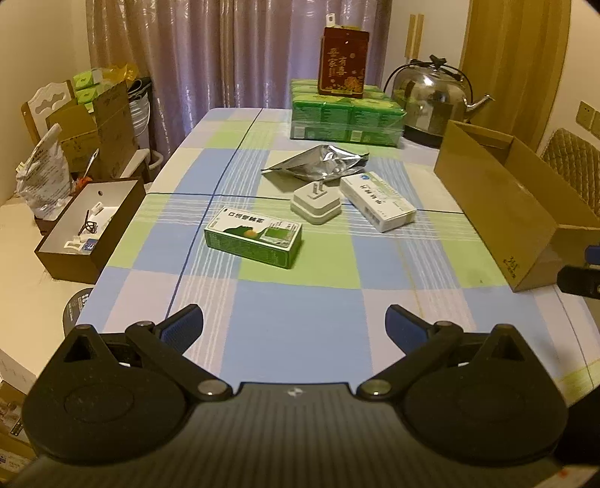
Prompt: what is the distance from camera to pixel <227, 19> minus the distance to pixel <359, 240>
(in centimeters) Return JSON.
Response: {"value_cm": 71.5}

Prompt: Is pixel <56, 221> further away from the camera than pixel <146, 196>? Return JSON.
Response: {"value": true}

Prompt: How far does pixel <122, 64> lie from the point of view of this shot (centimeters)? Return JSON.
Response: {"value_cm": 110.0}

Prompt: What's the range from the camera to pixel <127, 72> (centimeters)? Return JSON.
Response: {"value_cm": 111.8}

Prompt: Check whether the distance from the camera to pixel <179, 297> is below 61cm. Return JSON.
Response: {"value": true}

Prompt: Give an estimate of the distance between pixel <127, 72> and pixel <179, 297>. (in centimeters) Return JSON.
Response: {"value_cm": 149.0}

Prompt: In three-dimensional space, how far apart are pixel <359, 240> and pixel <122, 64> (centimeters)? Return JSON.
Response: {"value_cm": 158.6}

